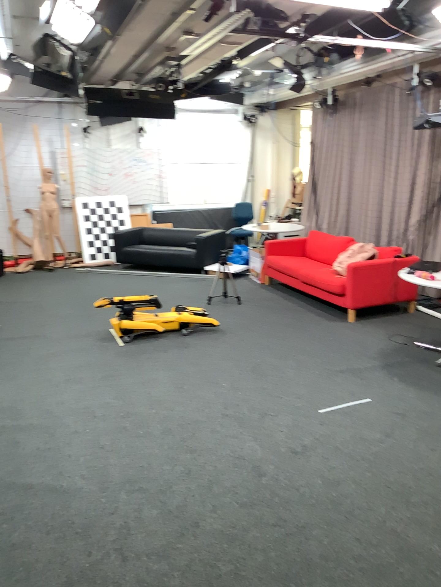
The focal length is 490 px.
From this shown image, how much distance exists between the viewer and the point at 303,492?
8.19 ft

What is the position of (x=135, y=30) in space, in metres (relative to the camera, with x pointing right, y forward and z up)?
(-0.76, 4.44, 2.34)

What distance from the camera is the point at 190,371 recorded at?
4039 mm

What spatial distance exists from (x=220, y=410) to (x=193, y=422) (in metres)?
0.24

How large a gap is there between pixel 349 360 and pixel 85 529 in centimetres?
269

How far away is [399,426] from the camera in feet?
10.3

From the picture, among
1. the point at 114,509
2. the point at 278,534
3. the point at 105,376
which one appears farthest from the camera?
the point at 105,376

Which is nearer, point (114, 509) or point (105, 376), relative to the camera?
point (114, 509)

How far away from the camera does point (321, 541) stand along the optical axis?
2.18m

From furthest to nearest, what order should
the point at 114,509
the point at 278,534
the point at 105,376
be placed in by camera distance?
the point at 105,376, the point at 114,509, the point at 278,534

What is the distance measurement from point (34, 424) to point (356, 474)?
6.70ft

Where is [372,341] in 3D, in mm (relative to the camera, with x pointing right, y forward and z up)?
(1460, 4672, -523)

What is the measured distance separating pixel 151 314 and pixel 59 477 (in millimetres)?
2428

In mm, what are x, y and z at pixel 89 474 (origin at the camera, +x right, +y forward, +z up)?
(-711, 2670, -1028)

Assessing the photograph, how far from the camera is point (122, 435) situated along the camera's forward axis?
3.06 meters

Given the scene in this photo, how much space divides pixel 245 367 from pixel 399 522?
78.1 inches

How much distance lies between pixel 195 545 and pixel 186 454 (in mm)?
721

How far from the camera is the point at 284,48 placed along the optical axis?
15.8 feet

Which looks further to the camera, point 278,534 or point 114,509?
point 114,509

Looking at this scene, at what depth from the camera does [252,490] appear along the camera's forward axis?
2520mm

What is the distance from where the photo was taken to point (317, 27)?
407 cm

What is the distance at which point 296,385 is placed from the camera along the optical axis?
3766mm
